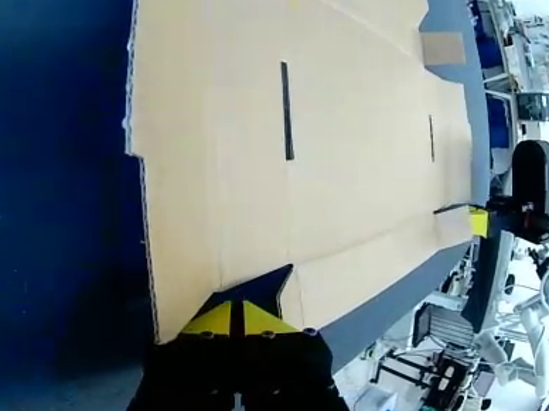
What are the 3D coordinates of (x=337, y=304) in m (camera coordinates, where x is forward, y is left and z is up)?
(0.155, -0.035, -0.054)

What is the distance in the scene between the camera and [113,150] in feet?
0.266

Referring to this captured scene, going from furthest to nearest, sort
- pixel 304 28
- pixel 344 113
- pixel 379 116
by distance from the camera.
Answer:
1. pixel 379 116
2. pixel 344 113
3. pixel 304 28

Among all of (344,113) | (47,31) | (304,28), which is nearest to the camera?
(47,31)

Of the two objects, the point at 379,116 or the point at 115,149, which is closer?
the point at 115,149

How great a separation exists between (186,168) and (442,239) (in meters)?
0.262

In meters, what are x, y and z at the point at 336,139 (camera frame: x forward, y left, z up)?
(0.144, -0.031, 0.033)

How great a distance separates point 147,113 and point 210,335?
0.069 m

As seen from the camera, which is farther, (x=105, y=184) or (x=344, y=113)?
(x=344, y=113)

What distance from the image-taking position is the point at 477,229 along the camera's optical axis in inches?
9.80

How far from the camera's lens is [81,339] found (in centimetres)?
7.7

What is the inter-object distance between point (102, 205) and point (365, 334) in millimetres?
196

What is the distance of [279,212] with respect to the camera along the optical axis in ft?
0.398

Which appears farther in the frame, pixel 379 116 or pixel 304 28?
pixel 379 116

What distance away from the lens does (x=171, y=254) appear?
0.090 meters

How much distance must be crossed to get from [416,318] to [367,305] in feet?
5.557

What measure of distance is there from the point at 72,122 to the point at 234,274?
0.253ft

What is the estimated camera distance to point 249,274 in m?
0.114

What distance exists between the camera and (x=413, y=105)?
0.705 feet

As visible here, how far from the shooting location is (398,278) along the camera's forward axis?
0.210m

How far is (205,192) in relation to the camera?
0.319ft

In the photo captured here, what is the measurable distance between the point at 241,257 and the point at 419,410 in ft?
19.611

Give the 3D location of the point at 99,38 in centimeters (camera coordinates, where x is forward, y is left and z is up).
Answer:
(7.2, 5.4, 5.3)
